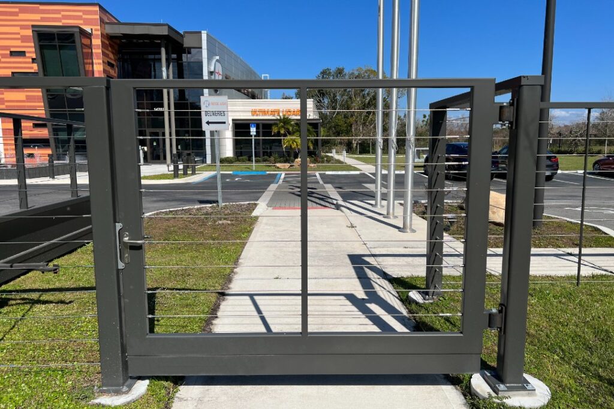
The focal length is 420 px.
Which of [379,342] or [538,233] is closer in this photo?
[379,342]

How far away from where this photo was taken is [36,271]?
20.8 ft

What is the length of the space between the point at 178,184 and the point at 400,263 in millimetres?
15036

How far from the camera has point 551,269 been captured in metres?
6.35

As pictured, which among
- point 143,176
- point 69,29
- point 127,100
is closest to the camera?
point 127,100

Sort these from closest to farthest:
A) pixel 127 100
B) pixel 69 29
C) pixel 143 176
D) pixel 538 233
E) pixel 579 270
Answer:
pixel 127 100 → pixel 579 270 → pixel 538 233 → pixel 143 176 → pixel 69 29

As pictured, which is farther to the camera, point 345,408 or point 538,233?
point 538,233

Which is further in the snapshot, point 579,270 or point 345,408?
point 579,270

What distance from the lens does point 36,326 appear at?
4359 mm

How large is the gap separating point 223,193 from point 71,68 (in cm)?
1975

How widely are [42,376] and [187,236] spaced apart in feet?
16.9

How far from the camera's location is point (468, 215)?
311 cm

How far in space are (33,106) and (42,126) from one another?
1510mm

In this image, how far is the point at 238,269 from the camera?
6387 mm

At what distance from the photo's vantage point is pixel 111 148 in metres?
3.02

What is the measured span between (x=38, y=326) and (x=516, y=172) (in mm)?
4752

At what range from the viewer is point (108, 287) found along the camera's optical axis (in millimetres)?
3086

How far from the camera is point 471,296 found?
315cm

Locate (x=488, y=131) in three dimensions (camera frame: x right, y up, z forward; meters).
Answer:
(1.31, 0.53, 3.01)

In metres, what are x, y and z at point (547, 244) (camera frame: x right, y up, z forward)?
(4.51, -0.75, 7.86)

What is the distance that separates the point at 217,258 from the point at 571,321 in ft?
16.4

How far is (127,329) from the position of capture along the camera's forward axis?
3.18 metres

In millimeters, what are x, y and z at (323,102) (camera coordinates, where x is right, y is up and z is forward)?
(2112, 13055, 53562)
